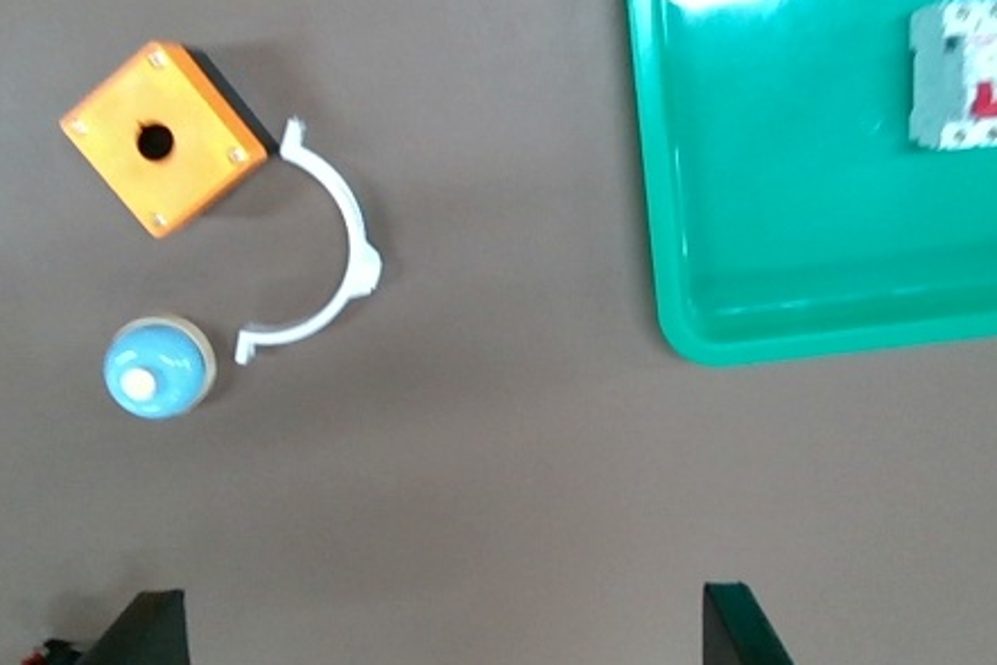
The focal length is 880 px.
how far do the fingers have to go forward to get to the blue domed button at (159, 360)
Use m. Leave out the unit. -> 0.360
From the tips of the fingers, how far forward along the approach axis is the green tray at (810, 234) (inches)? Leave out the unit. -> 14.6
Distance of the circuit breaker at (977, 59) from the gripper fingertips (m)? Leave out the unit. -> 0.414
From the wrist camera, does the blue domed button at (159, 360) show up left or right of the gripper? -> left
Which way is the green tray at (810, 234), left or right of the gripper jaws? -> right
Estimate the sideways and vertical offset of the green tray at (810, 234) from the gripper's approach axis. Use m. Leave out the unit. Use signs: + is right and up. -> [0.201, 0.047]
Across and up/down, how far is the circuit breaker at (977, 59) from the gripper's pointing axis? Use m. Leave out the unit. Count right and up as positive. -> [0.255, 0.140]
